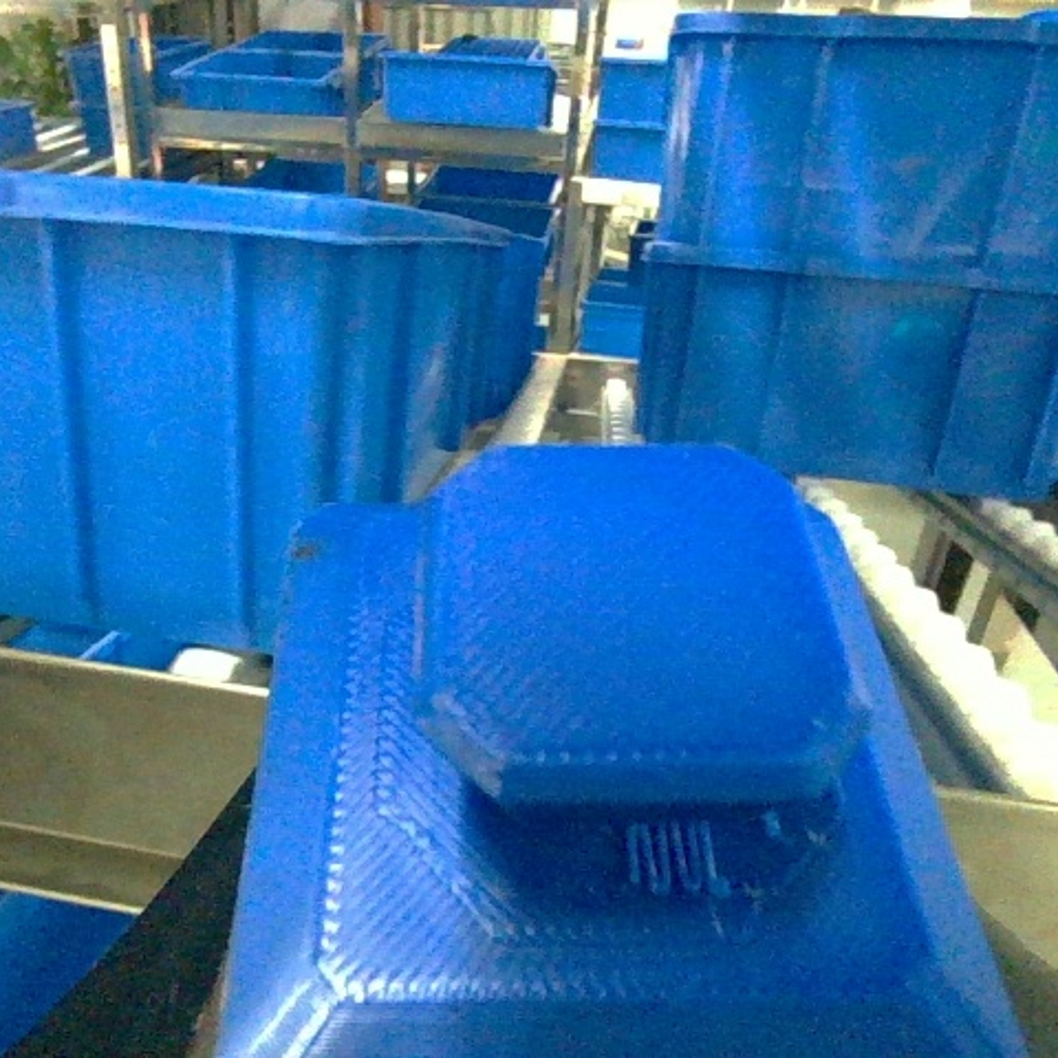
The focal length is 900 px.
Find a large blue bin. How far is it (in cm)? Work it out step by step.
Location: (60, 397)
Opposite edges: (92, 626), (127, 182)
Size in the image = sqrt((127 - 92)**2 + (626 - 182)**2) = 445 px
Actual size ~ 16.7 cm
Depth = focal length * actual size / size in the image = 900 * 16.7 / 445 = 33.8 cm
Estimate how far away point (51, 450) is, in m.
0.326
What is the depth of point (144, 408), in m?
0.315
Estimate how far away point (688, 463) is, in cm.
7.5
